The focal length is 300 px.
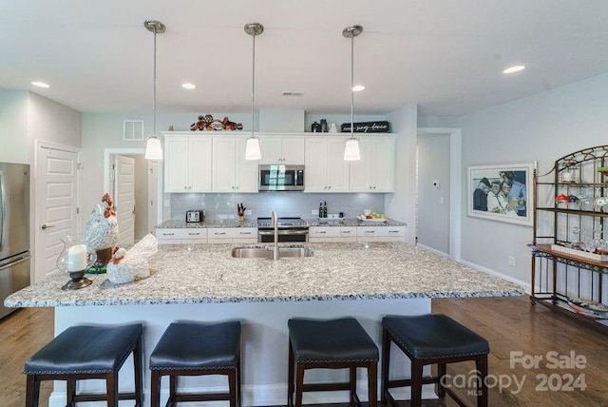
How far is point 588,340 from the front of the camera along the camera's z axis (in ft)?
9.14

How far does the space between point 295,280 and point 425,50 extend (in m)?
2.26

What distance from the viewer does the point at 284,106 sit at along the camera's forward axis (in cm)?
447

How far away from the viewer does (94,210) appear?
1798 millimetres

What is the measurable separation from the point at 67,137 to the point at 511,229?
6623 millimetres

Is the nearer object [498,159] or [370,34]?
[370,34]

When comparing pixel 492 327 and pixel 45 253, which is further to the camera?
pixel 45 253

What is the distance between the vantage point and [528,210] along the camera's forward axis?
3.94 meters

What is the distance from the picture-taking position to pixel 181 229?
13.5 feet

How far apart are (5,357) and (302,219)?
356 cm

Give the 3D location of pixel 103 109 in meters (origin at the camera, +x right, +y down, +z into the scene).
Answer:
(-3.11, -1.45, 4.59)

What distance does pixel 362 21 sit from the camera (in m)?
2.14

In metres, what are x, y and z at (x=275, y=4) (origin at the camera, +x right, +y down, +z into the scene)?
(-0.19, -1.31, 1.95)

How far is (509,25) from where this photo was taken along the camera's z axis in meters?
2.18

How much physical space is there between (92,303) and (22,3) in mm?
2031

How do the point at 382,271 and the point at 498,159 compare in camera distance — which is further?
the point at 498,159

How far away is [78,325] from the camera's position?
1.76 m

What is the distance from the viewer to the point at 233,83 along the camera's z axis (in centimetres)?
341

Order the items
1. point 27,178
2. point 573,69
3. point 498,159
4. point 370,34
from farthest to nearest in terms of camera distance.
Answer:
point 498,159, point 27,178, point 573,69, point 370,34

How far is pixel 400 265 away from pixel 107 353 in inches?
69.3

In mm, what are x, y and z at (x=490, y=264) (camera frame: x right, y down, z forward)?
(2876, 944, 4574)

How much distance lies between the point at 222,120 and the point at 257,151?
2.71m

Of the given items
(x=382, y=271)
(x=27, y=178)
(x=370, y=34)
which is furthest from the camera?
(x=27, y=178)
